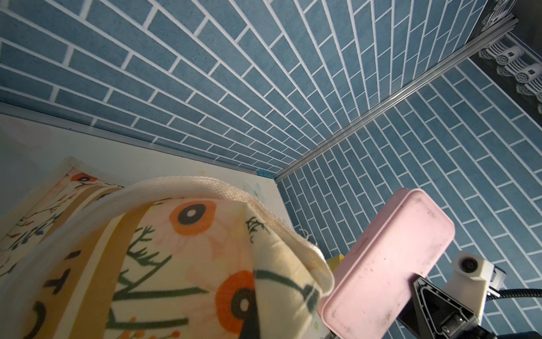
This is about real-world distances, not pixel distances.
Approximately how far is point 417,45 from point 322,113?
308 mm

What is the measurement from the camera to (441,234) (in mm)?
252

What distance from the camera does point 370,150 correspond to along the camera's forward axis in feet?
2.627

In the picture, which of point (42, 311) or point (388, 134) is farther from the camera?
point (388, 134)

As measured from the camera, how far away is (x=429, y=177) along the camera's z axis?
693 millimetres

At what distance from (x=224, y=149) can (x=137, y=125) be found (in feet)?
0.841

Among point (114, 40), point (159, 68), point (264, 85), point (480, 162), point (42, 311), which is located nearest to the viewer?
point (42, 311)

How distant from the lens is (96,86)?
0.334 m

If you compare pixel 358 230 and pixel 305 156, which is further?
pixel 305 156

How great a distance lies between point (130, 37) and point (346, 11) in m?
0.404

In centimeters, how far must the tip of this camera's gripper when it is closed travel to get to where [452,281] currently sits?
34.6

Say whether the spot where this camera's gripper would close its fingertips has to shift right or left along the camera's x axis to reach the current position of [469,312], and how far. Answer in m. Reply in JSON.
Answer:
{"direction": "right", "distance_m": 0.248}

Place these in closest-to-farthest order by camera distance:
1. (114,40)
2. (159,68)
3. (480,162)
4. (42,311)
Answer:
(42,311) → (114,40) → (159,68) → (480,162)

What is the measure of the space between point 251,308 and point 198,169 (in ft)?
1.725

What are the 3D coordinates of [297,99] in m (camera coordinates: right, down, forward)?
(0.097, -0.228, 0.560)

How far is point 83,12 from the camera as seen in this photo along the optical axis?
9.96 inches

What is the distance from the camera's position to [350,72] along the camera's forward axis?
0.549m

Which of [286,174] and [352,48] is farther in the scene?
[286,174]

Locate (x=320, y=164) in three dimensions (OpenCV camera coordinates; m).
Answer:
(0.265, -0.076, 0.906)

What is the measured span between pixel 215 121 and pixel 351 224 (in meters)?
0.676

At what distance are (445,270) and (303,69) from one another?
0.779 m

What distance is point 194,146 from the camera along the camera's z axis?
568mm

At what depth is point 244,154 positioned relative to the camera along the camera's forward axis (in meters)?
0.712

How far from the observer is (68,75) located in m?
0.305

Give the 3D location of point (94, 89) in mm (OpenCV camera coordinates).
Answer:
(-302, -154, 338)

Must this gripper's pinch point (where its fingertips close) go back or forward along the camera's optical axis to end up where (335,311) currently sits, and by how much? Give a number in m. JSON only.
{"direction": "forward", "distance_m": 0.139}

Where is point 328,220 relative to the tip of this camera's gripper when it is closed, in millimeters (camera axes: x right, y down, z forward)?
(291, 116, 774)
